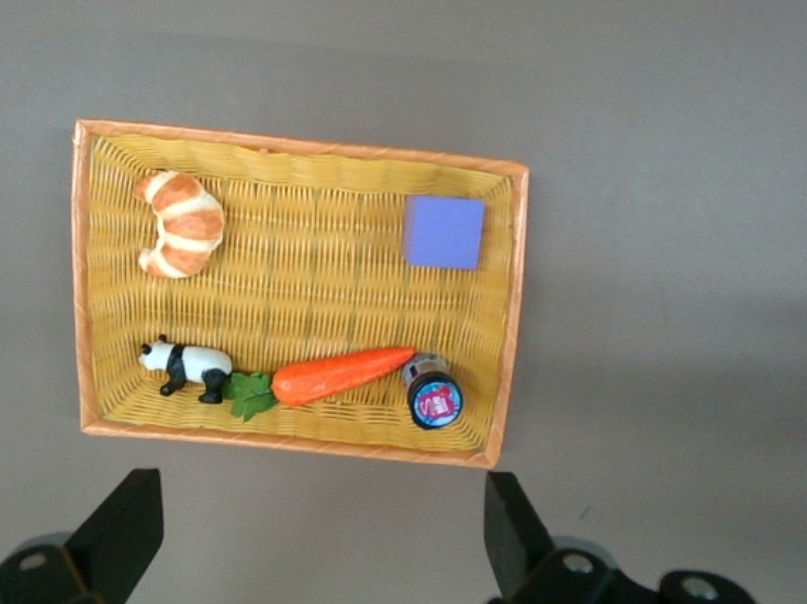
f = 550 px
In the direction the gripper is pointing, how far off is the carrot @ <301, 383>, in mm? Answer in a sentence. The approach-axis offset between the TCP and the carrot @ <301, 383> is 362 mm.
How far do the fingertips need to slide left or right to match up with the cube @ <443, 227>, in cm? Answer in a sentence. Relative to the jaws, the side-to-side position of the cube @ <443, 227> is 8.4 cm right.
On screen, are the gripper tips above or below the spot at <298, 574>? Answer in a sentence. The gripper tips appear above the spot at <298, 574> in the photo.
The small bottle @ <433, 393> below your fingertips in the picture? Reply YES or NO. NO.
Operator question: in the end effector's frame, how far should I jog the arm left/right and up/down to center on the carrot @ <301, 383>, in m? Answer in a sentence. To center the carrot @ <301, 383> on the tool axis, the gripper moves 0.045 m left and 0.053 m down.
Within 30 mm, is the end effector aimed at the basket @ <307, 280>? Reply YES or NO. NO
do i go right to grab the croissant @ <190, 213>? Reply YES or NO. NO
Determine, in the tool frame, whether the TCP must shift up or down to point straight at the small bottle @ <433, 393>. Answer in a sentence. In the gripper frame, the vertical direction toward the small bottle @ <433, 393> is down.
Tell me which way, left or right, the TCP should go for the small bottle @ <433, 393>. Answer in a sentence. Horizontally, the small bottle @ <433, 393> is offset from the gripper to the right.
